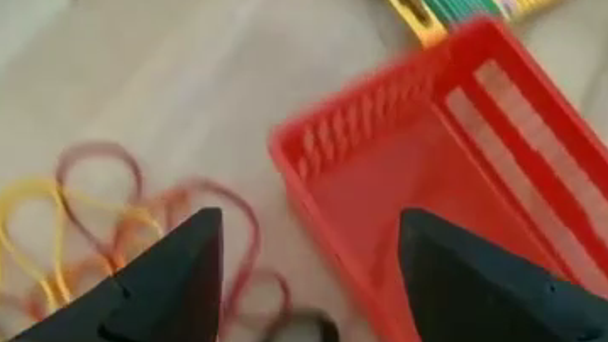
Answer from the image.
Please report the distance between the lens and the point at (139, 314).
A: 2.9 centimetres B: 1.9 centimetres C: 6.4 centimetres D: 4.3 centimetres
Answer: C
The point at (207, 115) is how far from the camera?
A: 24.8 centimetres B: 50.8 centimetres
Answer: A
What's the distance between the point at (231, 107) and the point at (80, 315)?
A: 19.4 centimetres B: 64.3 centimetres C: 35.3 centimetres D: 10.6 centimetres
Answer: A
Identify whichever of the point at (80, 315) and the point at (593, 254) lies farther from the camera.
A: the point at (593, 254) B: the point at (80, 315)
Answer: A
How much distance separates the camera from the point at (110, 131)?
A: 23.6 centimetres B: 11.0 centimetres
Answer: A
does the point at (231, 107) sit further than 40 centimetres away from the lens
A: Yes B: No
Answer: B
Looking at this photo, what's the depth of the point at (70, 322)?
A: 11.2 centimetres B: 6.2 centimetres C: 3.4 centimetres D: 1.9 centimetres
Answer: B
